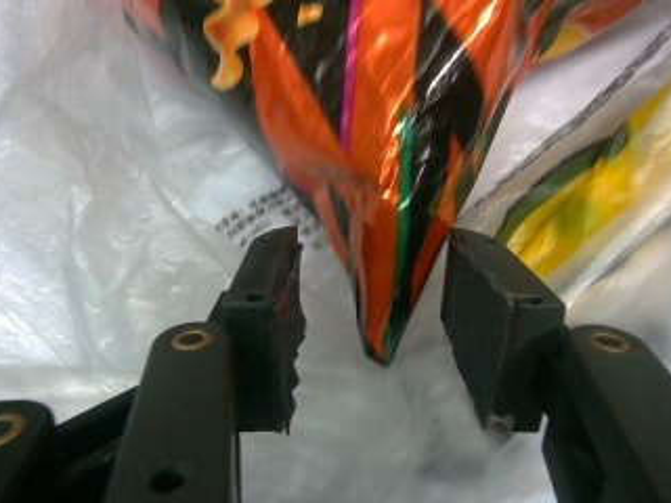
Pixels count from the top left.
Query: What distance is there between the spot at pixel (535, 78) and the yellow-green packet at (611, 179), in cm?
Result: 3.7 centimetres
Query: The spot at pixel (141, 252) is how far from the spot at pixel (170, 359), in cm?
Result: 10.1 centimetres
Query: Of the spot at pixel (453, 384) and the spot at pixel (166, 86), is the latter farther from the camera? True or false?
Result: true
Query: Camera-wise, the spot at pixel (170, 359) or the yellow-green packet at (611, 179), which is closer?
Result: the spot at pixel (170, 359)
Query: Tell me the distance between the spot at pixel (166, 86) and the spot at pixel (97, 223). [cm]
Result: 5.8 centimetres
